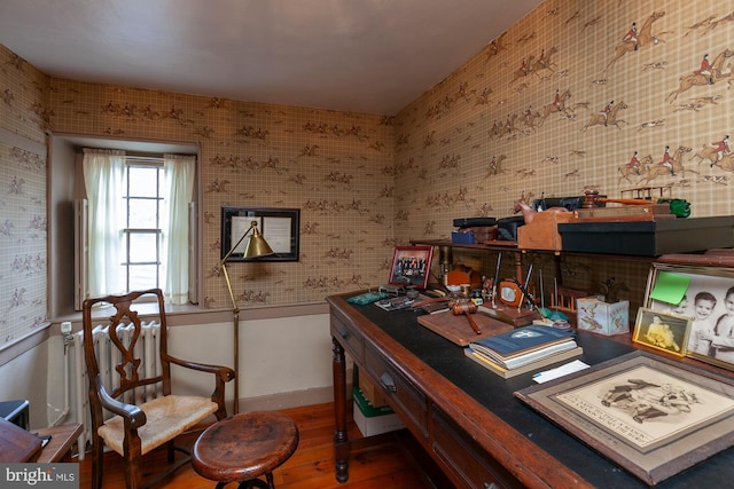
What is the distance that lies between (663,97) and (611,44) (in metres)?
0.29

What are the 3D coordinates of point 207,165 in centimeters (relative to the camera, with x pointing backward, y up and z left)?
(-241, 56, 113)

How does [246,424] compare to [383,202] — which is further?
[383,202]

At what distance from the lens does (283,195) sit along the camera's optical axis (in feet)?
8.52

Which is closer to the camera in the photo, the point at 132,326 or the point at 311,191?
the point at 132,326

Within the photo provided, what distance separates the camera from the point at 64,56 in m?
1.84

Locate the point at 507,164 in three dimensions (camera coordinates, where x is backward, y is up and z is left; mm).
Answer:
(-1678, 394, -689)

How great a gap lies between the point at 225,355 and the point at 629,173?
2.52 metres

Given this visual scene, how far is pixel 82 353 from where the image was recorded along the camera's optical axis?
2.04 m

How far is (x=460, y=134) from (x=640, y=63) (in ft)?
3.17

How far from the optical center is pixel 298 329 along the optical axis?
2621mm

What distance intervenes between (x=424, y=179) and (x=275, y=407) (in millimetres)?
1990

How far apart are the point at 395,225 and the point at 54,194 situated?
2.32 metres

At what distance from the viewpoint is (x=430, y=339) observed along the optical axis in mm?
1147

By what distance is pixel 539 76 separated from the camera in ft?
4.88

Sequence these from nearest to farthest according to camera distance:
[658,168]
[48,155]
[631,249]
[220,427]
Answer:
1. [631,249]
2. [658,168]
3. [220,427]
4. [48,155]

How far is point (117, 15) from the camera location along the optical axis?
1.48 meters

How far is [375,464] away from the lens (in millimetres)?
1971

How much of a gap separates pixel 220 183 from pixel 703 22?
2.49m

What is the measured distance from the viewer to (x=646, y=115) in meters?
1.10

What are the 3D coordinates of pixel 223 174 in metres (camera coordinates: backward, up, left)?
(-2.45, 0.50, 1.03)

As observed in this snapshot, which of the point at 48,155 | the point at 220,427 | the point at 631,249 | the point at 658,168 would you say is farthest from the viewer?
the point at 48,155

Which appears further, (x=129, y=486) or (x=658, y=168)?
(x=129, y=486)
